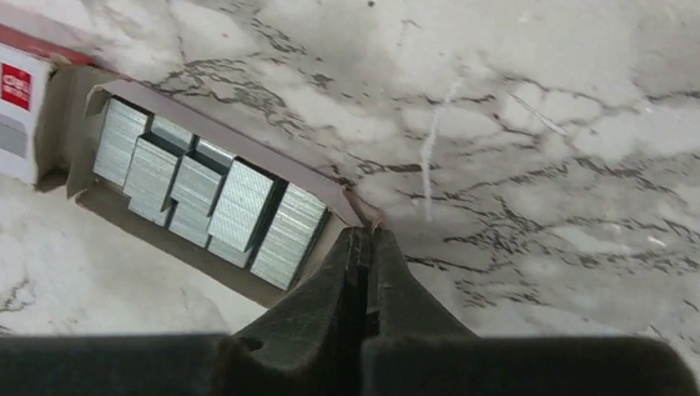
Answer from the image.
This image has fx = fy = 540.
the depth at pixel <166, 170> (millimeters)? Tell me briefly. In this image, the depth of pixel <166, 170> is roughly 154 millimeters.
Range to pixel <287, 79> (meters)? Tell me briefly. Seen from the camera, pixel <287, 79> lies at a depth of 0.143 meters.
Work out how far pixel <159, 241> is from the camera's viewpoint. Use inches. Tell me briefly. Pixel <159, 241> lies at roughly 6.5 inches from the camera.
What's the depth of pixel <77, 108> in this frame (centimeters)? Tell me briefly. In this image, the depth of pixel <77, 108> is roughly 15.2 centimeters.
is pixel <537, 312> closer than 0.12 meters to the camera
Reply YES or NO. NO
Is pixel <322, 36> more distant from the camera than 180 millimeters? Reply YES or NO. NO
